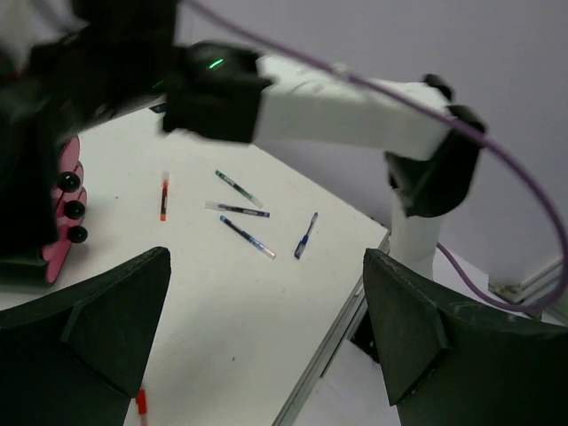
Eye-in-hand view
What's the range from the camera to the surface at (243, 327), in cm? ~57.9 cm
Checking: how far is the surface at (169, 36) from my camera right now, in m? ~0.243 m
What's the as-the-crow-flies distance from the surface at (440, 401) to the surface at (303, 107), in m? ~0.240 m
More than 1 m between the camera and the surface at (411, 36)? No
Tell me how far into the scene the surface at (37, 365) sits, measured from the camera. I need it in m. ~0.070 m
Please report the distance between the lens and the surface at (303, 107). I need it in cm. ~27.9 cm
